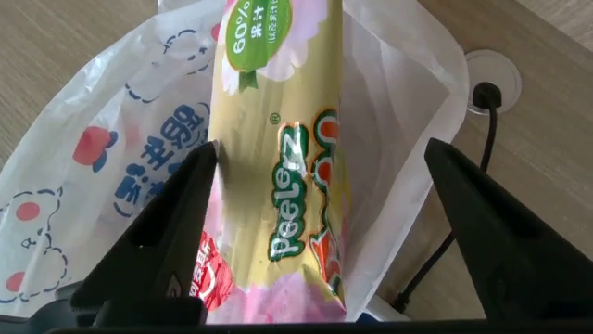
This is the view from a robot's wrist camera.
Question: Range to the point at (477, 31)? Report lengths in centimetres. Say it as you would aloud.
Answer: Twenty-five centimetres.

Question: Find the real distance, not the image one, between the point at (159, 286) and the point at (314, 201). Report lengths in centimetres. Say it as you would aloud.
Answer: Five centimetres.

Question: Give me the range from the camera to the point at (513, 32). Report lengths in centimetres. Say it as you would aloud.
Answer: Twenty-five centimetres.

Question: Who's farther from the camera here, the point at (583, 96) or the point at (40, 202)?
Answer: The point at (583, 96).

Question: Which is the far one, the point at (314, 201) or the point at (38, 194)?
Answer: The point at (38, 194).

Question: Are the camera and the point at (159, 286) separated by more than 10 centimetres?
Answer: No.

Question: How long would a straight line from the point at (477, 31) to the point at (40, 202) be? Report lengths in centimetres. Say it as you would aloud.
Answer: Thirty-four centimetres.

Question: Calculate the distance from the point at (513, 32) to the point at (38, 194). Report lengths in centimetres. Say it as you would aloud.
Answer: Thirty-seven centimetres.

